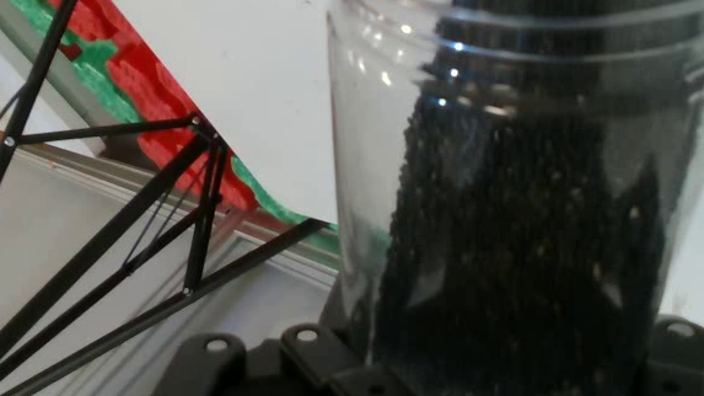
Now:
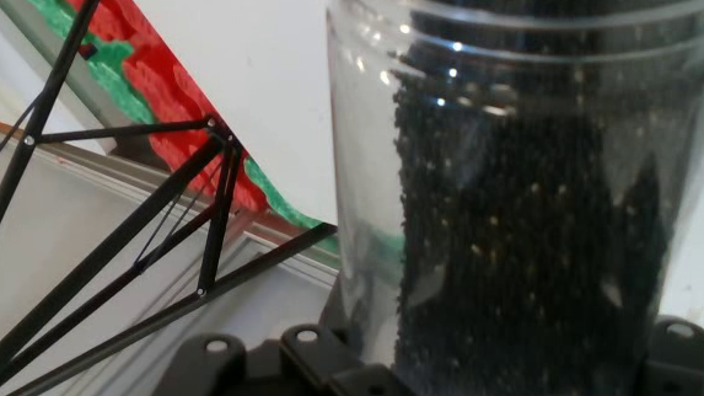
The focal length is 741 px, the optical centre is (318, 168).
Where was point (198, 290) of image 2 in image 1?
[184, 290]
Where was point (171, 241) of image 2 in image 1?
[161, 241]
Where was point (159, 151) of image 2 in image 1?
[148, 152]
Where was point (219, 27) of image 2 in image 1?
[193, 20]
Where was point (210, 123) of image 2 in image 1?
[195, 121]
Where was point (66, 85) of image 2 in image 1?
[52, 87]
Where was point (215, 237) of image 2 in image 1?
[199, 237]
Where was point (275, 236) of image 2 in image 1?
[265, 234]
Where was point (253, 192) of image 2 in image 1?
[242, 190]
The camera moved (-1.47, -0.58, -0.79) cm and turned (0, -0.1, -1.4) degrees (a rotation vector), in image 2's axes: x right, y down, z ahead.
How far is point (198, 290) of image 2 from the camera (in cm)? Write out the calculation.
Same point in image 1: (184, 290)
Lens distortion: small
Corrected for the turn = (184, 290) rotated by (0, 0.1, 1.4) degrees = (182, 287)
Parallax in x = 182 - 198 = -16 px
Pixels from centre = 182 - 318 = -136 px
Depth = (focal length · move right - pixels from centre · move ahead) / parallax = (741 · (-1.47) - (-136) · (-0.79)) / (-16) = (-1089.27 - 107.44) / (-16) = -1196.71 / (-16) = 74.8 cm
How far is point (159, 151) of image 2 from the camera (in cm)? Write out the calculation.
Same point in image 1: (148, 152)
Lens distortion: small
Corrected for the turn = (148, 152) rotated by (0, 0.1, 1.4) degrees = (150, 148)
Parallax in x = 150 - 159 = -9 px, too small to triangulate
Estimated depth ≈ 121.3 cm
